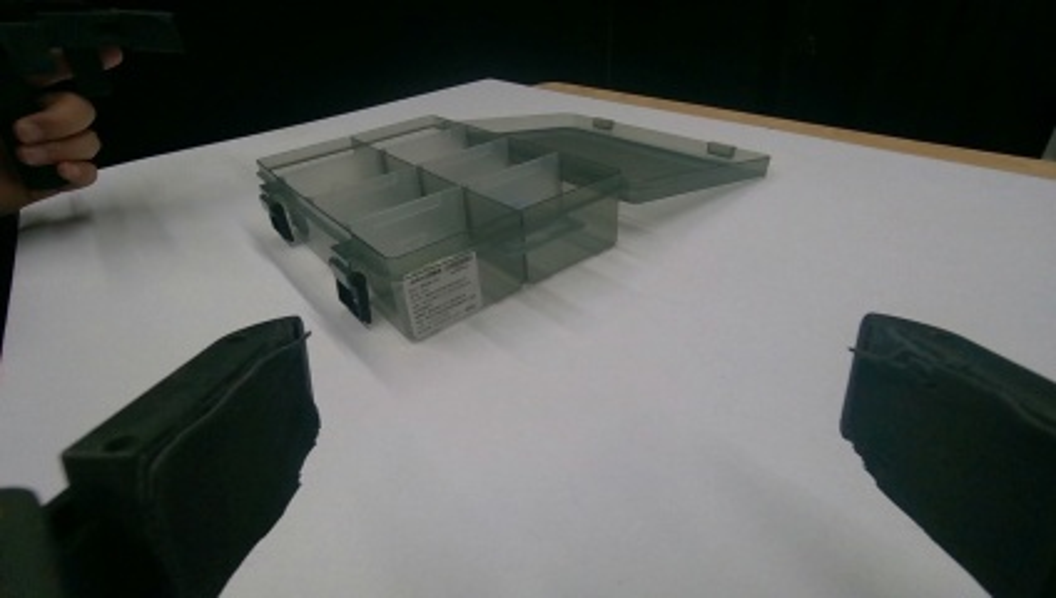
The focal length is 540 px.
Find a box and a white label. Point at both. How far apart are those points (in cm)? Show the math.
Box: pixel (444, 208), depth: about 26.9 cm
White label: pixel (442, 287), depth: about 22.8 cm
Offset across the image: about 4.1 cm
Depth offset = 26.9 - 22.8 = 4.1 cm
Total distance = sqrt(offset across the image^2 + depth offset^2) = sqrt(4.1^2 + 4.1^2) = 5.8 cm
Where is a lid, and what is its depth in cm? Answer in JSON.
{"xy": [628, 148], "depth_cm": 41.7}
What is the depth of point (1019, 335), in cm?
20.9
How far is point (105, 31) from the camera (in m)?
0.345
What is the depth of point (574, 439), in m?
0.181
